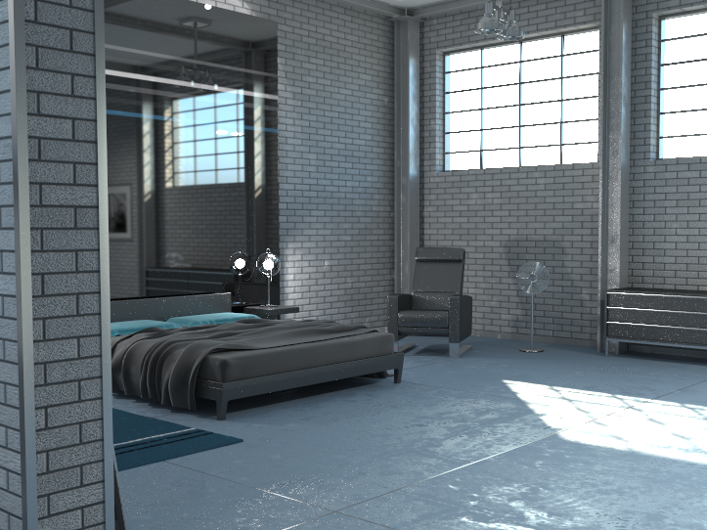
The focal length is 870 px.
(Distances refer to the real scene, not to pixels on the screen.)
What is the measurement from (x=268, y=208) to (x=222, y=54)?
5.37ft

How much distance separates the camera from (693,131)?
8.75m

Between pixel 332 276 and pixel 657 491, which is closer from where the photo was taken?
pixel 657 491

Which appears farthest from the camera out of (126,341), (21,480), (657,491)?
(126,341)

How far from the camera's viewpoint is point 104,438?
9.79 ft

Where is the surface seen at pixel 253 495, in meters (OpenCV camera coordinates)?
(-0.49, 1.13, 4.24)

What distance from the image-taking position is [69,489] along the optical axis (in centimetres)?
290

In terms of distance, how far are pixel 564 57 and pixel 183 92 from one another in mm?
4271

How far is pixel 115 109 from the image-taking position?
26.0 ft

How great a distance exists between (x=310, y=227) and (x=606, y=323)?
3.45m

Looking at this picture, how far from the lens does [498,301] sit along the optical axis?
1021cm

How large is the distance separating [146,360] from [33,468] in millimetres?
3586

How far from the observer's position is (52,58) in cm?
283

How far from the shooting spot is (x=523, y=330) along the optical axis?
9.98 meters

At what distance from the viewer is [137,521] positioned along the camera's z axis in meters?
3.88

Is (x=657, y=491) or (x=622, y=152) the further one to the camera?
(x=622, y=152)

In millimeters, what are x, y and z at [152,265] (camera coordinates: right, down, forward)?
(-1889, 6, 8231)

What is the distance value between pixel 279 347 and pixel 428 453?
1.81 metres

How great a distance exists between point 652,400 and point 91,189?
16.0ft

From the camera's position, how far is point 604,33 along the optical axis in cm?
888

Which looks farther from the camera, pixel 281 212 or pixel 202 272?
pixel 281 212

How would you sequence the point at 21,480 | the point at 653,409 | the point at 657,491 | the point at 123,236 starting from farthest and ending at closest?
the point at 123,236
the point at 653,409
the point at 657,491
the point at 21,480

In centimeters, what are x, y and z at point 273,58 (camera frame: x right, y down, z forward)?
(-85, -219, 926)
